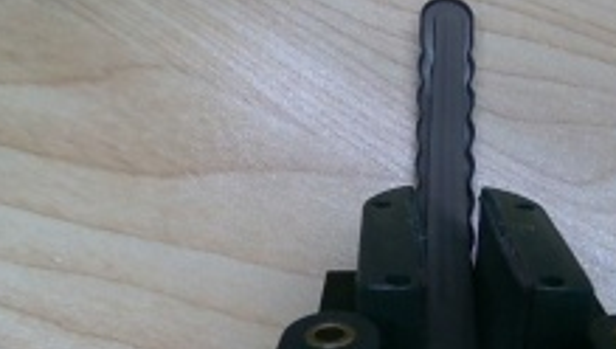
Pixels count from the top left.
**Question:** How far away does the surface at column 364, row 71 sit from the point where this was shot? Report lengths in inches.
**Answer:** It's about 5.0 inches away.

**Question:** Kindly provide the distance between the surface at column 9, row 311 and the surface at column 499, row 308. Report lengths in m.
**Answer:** I get 0.088 metres.

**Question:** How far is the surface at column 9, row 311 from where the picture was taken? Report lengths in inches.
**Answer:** Looks like 4.6 inches.

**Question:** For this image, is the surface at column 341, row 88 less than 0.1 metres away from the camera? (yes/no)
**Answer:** no

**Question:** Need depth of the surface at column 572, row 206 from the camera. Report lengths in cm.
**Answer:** That's 11.3 centimetres.

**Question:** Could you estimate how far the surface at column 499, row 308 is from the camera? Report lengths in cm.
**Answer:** 7.9 centimetres from the camera.

